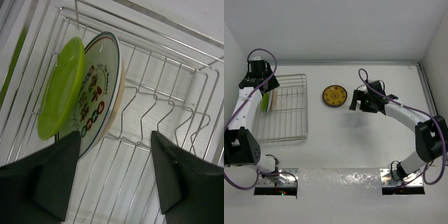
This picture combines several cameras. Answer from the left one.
The distance from the camera to the lime green plate located at (62, 88) is 233 millimetres.
Behind the white plate located at (101, 93), at a greater camera distance, sits point (85, 209), by 136 millimetres.
Along the optical axis, point (188, 42) is offset behind point (11, 208) by 288 millimetres.
From where the picture was taken, point (124, 178) is about 354 millimetres away.
